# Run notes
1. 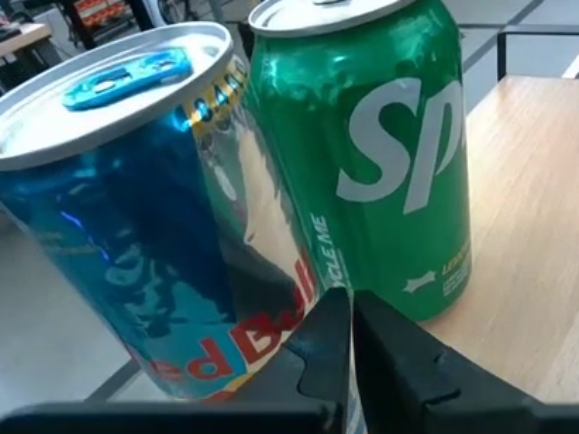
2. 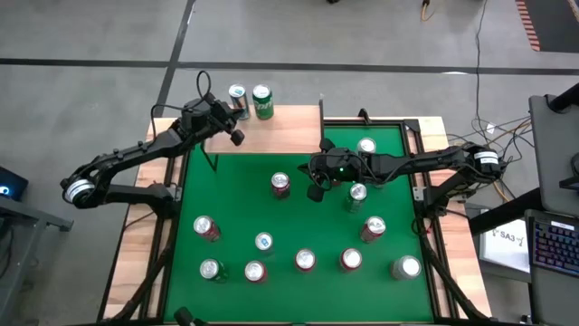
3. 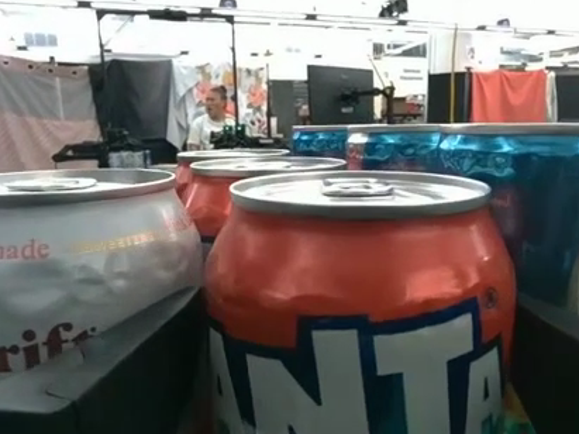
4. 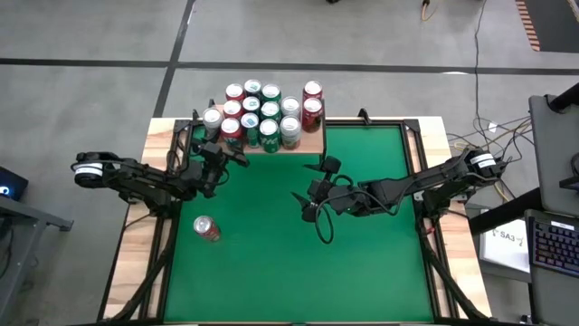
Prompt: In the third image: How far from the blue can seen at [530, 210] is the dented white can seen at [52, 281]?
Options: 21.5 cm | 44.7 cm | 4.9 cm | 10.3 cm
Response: 10.3 cm

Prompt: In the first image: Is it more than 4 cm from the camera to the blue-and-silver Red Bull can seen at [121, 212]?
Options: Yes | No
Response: Yes

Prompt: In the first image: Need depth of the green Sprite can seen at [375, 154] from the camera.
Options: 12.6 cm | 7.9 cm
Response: 12.6 cm

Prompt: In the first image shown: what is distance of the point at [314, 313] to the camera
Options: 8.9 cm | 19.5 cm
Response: 8.9 cm

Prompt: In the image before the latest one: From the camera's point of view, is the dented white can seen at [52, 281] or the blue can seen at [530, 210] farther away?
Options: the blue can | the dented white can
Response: the blue can

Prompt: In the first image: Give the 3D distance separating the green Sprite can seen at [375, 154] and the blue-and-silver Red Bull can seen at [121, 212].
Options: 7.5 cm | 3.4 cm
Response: 7.5 cm

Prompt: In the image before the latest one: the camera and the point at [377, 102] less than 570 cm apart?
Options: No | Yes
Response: Yes

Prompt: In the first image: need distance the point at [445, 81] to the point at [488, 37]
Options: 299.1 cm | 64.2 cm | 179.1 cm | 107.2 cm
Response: 299.1 cm

